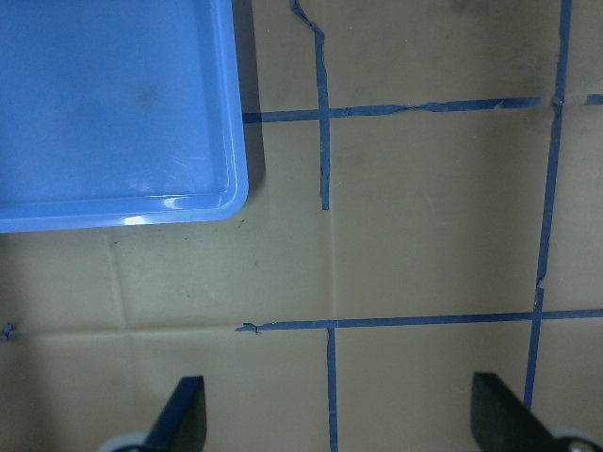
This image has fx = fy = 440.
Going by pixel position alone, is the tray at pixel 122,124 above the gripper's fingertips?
Yes.
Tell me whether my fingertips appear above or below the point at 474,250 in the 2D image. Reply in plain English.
In the 2D image, the fingertips are below the point at 474,250.
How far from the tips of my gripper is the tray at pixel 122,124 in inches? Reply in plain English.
Approximately 15.4 inches.
